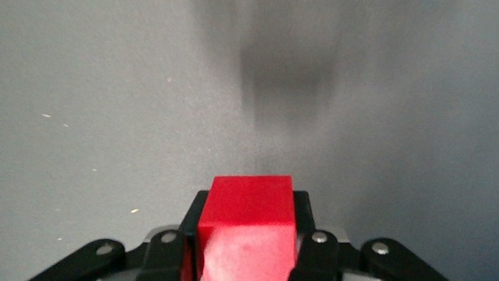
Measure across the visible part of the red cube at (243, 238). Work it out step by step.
True size ≈ 3.3 cm
Endpoints: (198, 238), (296, 238)
Size in pixels = 296 − 198 = 98 px
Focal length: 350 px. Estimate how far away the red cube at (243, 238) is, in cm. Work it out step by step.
Distance = focal length × true size / size in pixels = 350 × 3.3 / 98 = 11.8 cm
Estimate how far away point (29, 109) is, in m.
0.205
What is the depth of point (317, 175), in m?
0.223
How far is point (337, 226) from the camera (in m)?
0.238
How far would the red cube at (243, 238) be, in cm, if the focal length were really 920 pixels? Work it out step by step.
Distance = focal length × true size / size in pixels = 920 × 3.3 / 98 = 31.0 cm
